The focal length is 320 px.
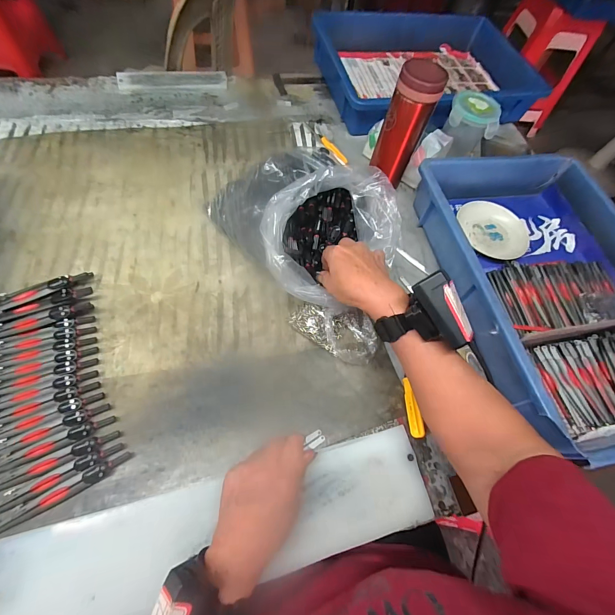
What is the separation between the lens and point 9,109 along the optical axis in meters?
0.521

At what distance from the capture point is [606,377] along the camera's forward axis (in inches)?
16.18

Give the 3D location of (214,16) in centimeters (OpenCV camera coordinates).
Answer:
(-19.6, -61.2, 67.2)

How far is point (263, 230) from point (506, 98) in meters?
0.618

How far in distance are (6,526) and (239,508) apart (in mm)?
218

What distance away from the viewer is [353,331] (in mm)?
424

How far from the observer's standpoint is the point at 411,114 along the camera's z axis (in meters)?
0.438

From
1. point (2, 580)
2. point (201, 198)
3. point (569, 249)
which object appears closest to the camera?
point (2, 580)

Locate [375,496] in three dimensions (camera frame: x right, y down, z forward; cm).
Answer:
(7.1, 19.7, 33.8)

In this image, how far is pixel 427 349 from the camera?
0.312m

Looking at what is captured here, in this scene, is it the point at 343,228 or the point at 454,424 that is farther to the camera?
the point at 343,228

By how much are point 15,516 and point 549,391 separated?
1.983 ft

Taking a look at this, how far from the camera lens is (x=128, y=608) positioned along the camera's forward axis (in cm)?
27.5

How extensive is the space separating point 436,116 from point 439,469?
571 millimetres

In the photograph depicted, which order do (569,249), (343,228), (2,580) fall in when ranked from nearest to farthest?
(2,580) → (343,228) → (569,249)

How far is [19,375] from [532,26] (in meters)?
2.281

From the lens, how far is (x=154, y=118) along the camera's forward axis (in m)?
0.562

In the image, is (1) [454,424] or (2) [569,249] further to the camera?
(2) [569,249]

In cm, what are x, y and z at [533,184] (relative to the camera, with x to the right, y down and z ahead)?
(40.0, -21.8, 57.4)

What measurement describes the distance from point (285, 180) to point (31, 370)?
365 mm

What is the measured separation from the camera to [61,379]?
34.4 cm

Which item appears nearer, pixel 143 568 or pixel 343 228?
pixel 143 568

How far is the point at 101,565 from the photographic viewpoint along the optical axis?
0.940ft
